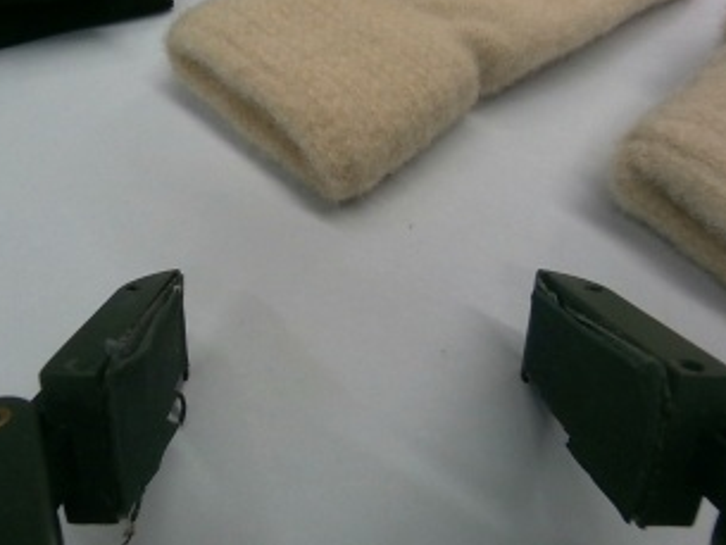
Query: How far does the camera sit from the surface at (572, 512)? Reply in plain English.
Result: The camera is separated from the surface at (572, 512) by 9.8 centimetres.
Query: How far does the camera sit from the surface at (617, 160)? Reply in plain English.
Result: The camera is separated from the surface at (617, 160) by 12.3 centimetres.
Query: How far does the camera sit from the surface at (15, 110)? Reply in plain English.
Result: The camera is separated from the surface at (15, 110) by 13.7 centimetres.
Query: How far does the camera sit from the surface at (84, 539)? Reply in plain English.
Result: The camera is separated from the surface at (84, 539) by 8.6 centimetres.
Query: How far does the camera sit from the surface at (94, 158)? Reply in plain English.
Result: The camera is separated from the surface at (94, 158) by 13.0 centimetres.
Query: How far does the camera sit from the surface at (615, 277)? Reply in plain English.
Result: The camera is separated from the surface at (615, 277) by 12.4 centimetres.
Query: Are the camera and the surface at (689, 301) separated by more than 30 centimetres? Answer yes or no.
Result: No.
